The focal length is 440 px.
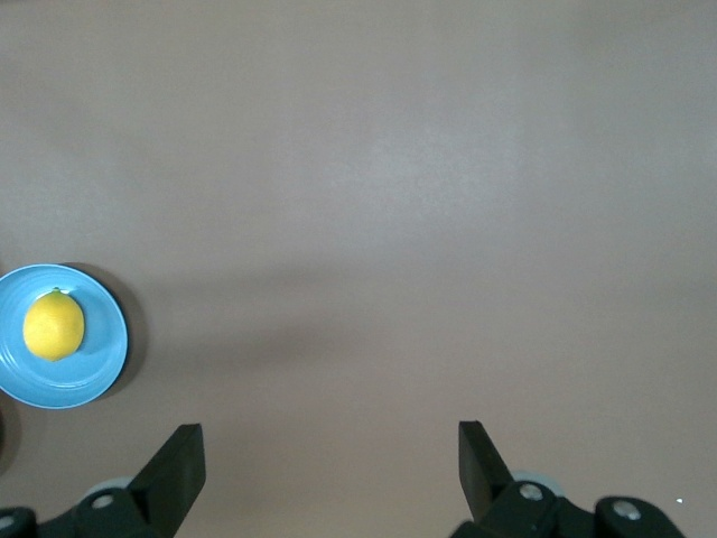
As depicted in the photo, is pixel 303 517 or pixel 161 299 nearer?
pixel 161 299

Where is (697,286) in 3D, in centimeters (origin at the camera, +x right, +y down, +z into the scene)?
(47.6, 2.2, 60.8)

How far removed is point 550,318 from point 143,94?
629mm

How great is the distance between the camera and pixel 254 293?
597mm

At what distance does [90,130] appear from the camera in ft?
1.86

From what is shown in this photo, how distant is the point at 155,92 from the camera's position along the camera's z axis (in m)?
0.56

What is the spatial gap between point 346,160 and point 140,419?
1.536 feet

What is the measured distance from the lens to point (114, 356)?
59.0 centimetres

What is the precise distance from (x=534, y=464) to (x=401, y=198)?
1.433 ft

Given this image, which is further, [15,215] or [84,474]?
[84,474]

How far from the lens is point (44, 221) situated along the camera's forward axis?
0.58 m

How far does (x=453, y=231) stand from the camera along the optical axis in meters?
0.59

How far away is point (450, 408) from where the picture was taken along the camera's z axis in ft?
2.04

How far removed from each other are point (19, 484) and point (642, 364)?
91.8cm

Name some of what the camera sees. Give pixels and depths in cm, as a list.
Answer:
- lemon (54, 325): 53.3 cm
- blue plate (103, 360): 59.5 cm

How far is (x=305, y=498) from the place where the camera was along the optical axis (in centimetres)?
63.6

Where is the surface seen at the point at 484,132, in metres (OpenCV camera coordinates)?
(0.164, -0.184, 0.577)

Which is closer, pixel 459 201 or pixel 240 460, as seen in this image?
pixel 459 201
